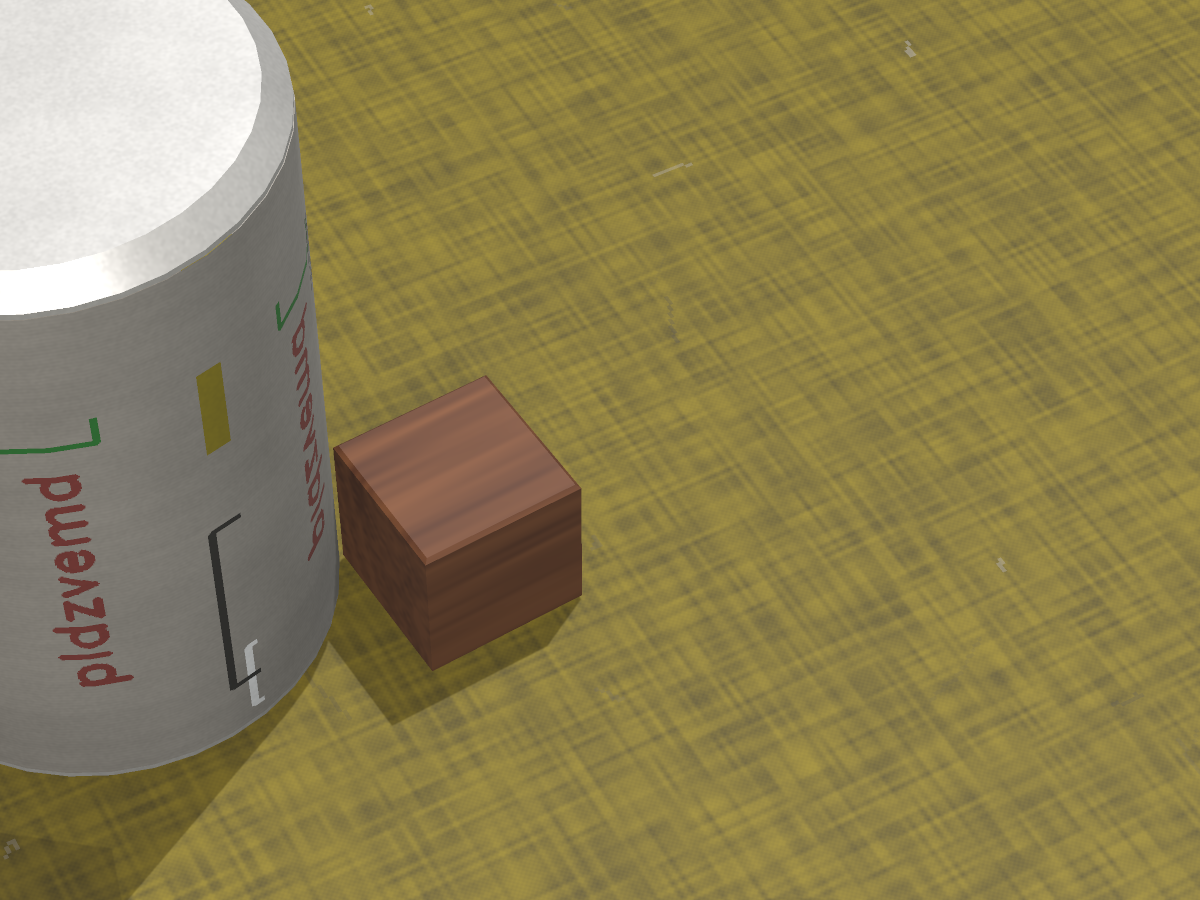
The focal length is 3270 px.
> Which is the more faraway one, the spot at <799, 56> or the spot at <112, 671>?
the spot at <799, 56>
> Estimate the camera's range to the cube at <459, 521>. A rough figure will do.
20 in
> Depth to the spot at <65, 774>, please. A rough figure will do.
19 in
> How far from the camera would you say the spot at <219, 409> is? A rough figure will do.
18 in
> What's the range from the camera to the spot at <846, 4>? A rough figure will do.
24 in
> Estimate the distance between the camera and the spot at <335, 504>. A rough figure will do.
21 in
